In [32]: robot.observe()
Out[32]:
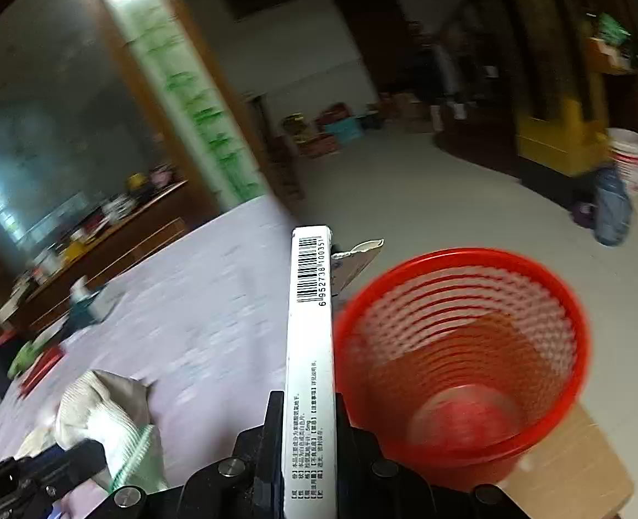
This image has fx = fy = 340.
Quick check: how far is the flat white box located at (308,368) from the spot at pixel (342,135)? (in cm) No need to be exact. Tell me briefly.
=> Estimated: 444 centimeters.
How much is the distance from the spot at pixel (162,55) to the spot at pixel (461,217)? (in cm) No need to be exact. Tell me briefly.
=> ~172 centimeters
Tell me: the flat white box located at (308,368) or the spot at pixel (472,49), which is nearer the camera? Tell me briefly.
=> the flat white box located at (308,368)
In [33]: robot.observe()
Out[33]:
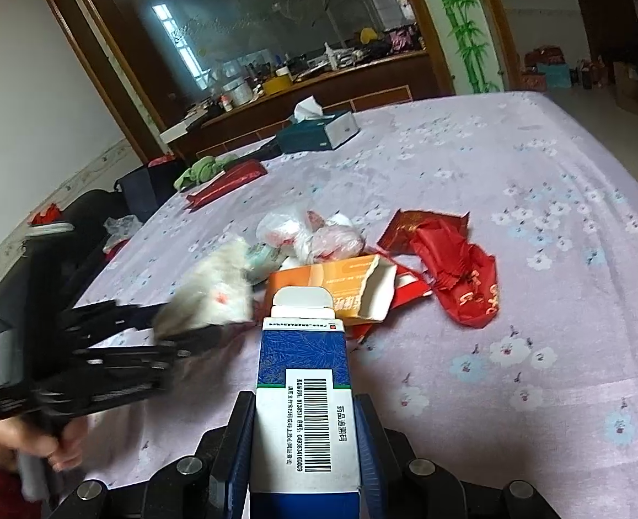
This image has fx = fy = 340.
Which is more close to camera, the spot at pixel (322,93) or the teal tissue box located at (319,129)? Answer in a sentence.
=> The closer one is the teal tissue box located at (319,129).
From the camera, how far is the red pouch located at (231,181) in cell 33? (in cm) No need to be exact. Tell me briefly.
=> About 64 centimeters from the camera.
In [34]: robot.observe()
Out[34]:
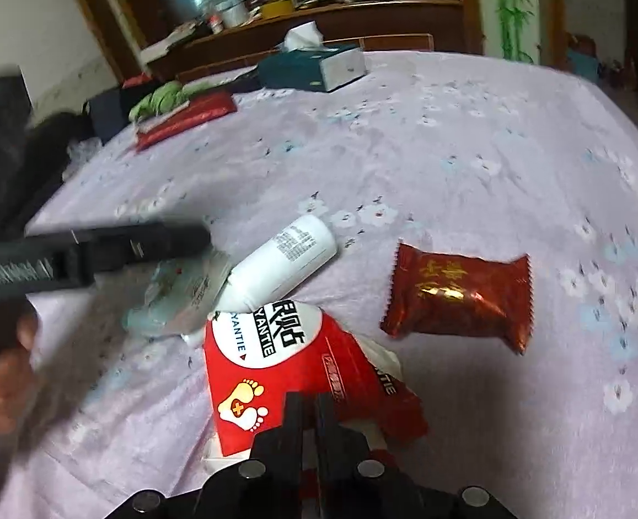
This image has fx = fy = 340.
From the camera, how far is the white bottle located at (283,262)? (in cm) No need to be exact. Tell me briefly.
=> Estimated at 18 centimeters.
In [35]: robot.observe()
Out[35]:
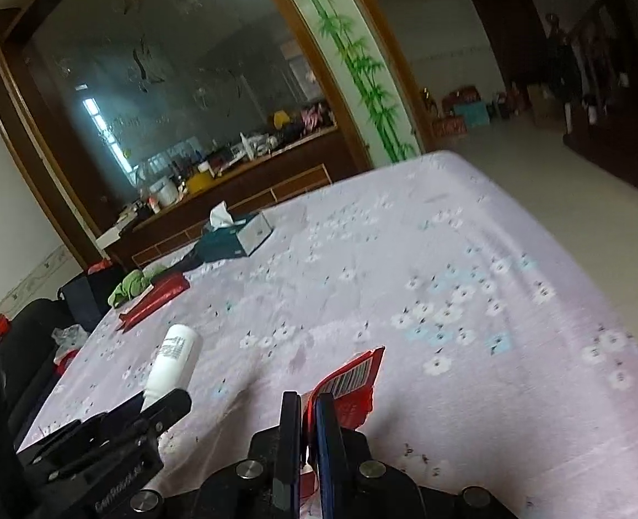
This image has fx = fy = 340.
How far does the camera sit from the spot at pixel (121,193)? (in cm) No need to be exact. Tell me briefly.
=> About 150 centimeters from the camera.
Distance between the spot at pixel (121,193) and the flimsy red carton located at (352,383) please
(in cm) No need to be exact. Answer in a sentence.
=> That's roughly 173 centimeters.
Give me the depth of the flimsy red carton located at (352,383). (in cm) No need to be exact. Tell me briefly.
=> Estimated at 14 centimeters.
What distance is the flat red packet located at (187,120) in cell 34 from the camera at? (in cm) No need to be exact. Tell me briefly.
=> Looks like 45 centimeters.
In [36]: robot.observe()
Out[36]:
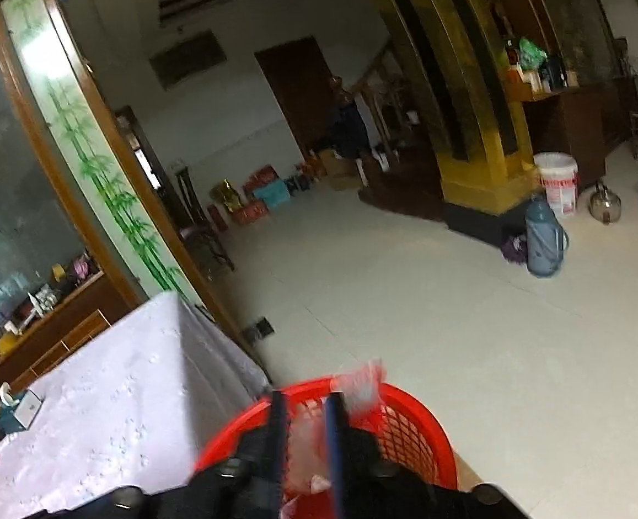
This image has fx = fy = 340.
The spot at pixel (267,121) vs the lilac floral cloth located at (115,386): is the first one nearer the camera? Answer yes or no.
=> No.
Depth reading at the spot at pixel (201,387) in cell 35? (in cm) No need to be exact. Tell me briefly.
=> 34 centimeters.
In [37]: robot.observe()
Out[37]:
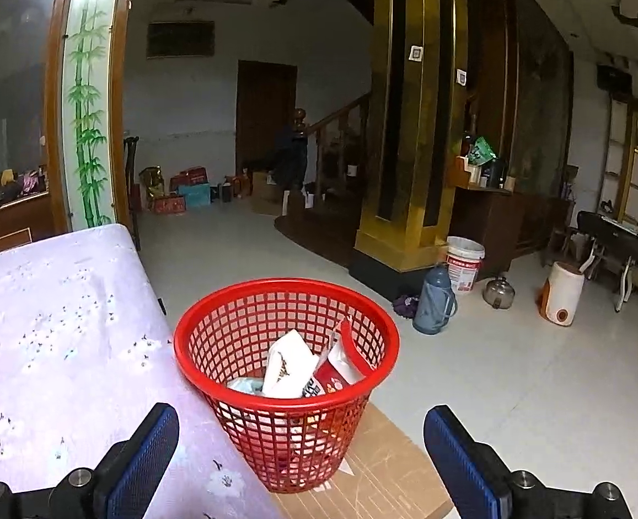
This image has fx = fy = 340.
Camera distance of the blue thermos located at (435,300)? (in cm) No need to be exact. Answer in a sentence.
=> The camera is 169 centimeters from the blue thermos located at (435,300).
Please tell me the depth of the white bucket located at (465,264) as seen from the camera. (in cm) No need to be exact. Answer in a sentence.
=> The white bucket located at (465,264) sits about 218 centimeters away.
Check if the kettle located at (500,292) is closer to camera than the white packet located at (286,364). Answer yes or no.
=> No.
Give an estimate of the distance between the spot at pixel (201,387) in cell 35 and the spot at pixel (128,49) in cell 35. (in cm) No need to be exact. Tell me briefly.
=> Roughly 147 centimeters in a straight line.
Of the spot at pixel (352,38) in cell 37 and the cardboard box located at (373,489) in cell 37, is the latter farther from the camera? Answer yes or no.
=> No.
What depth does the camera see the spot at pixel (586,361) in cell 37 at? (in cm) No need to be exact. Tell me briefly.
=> Maybe 159 centimeters.
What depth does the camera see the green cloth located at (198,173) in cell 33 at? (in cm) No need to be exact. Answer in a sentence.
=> The camera is 77 centimeters from the green cloth located at (198,173) in cell 33.
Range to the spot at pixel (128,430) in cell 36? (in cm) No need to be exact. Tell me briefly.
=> Roughly 36 centimeters.
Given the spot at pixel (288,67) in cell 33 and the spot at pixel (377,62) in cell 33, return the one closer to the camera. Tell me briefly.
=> The spot at pixel (377,62) in cell 33.
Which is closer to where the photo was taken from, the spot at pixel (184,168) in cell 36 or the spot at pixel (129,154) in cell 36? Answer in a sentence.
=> The spot at pixel (129,154) in cell 36 is the nearer one.
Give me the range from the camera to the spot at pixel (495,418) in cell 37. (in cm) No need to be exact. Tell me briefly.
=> 119 centimeters or so.
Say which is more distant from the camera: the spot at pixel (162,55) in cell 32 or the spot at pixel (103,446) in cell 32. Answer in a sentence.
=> The spot at pixel (162,55) in cell 32 is further away.
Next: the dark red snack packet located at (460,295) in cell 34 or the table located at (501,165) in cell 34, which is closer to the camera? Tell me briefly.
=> Closer: the dark red snack packet
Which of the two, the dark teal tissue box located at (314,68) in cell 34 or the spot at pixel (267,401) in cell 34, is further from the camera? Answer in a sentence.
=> The dark teal tissue box located at (314,68) in cell 34 is farther.
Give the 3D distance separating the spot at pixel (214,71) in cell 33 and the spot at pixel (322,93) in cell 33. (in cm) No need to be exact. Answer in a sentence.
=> They're about 62 centimeters apart.
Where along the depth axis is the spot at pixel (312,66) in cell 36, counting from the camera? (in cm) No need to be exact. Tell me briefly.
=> Roughly 446 centimeters from the viewpoint.
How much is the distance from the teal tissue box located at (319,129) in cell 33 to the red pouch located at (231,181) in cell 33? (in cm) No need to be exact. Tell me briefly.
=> Estimated: 20 centimeters.
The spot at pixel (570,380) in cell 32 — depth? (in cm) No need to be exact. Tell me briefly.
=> Approximately 17 centimeters.
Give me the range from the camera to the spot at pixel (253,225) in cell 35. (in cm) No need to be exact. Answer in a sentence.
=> It's about 64 centimeters away.
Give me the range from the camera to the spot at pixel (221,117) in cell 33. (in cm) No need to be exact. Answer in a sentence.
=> It's about 129 centimeters away.
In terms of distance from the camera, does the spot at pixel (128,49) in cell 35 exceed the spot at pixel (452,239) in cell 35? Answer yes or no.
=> Yes.
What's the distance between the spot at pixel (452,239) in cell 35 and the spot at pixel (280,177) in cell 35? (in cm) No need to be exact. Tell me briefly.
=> Around 88 centimeters, point to point.
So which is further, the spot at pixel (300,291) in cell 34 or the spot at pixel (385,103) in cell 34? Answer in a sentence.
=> I'd go with the spot at pixel (385,103) in cell 34.
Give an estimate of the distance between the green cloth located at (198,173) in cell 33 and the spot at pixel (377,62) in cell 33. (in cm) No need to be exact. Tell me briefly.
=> Close to 70 centimeters.
